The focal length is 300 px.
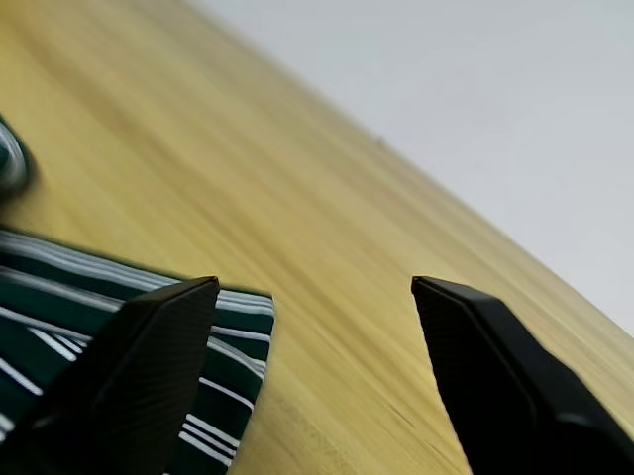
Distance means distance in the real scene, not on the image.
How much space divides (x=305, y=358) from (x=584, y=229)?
0.575 meters

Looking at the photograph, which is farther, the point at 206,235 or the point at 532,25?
the point at 532,25

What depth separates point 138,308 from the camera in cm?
6.8

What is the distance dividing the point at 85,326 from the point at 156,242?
2.41 inches

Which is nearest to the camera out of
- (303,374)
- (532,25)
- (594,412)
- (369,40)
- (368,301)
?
(594,412)

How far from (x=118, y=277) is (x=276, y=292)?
3.46 inches

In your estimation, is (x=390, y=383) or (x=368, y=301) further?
(x=368, y=301)

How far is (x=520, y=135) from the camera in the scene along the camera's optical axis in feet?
1.657

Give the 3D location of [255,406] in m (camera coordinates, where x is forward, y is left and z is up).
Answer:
(0.141, 0.029, -0.070)

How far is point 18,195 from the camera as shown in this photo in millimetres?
157

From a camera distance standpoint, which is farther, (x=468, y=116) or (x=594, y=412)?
(x=468, y=116)

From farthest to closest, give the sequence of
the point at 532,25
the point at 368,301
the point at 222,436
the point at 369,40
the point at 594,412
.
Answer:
1. the point at 369,40
2. the point at 532,25
3. the point at 368,301
4. the point at 222,436
5. the point at 594,412

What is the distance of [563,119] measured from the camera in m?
0.468

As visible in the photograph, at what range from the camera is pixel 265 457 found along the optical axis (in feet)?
0.421

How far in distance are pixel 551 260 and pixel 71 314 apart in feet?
2.220

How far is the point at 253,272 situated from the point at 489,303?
156 millimetres

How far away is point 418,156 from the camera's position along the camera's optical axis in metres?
0.605

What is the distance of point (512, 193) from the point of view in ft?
1.781

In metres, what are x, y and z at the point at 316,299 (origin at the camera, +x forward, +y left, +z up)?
(0.212, 0.001, -0.030)

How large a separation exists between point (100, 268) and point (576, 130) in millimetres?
632

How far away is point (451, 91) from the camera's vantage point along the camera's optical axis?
21.03 inches

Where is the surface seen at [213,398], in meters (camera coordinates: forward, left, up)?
(0.135, 0.046, -0.064)

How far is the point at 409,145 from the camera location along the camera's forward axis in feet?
1.986
